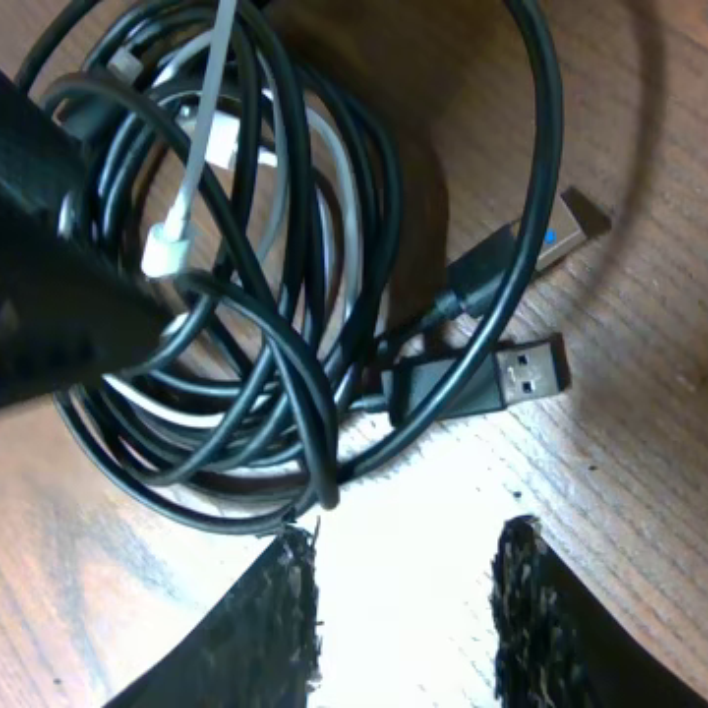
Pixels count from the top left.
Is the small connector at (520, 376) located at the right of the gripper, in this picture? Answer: yes
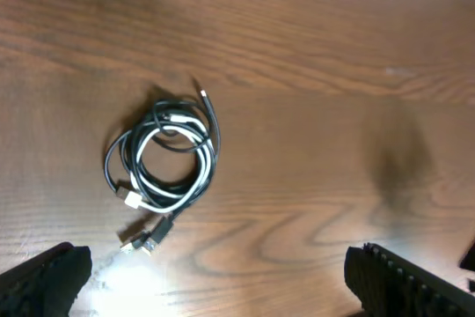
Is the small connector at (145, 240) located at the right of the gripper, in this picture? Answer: no
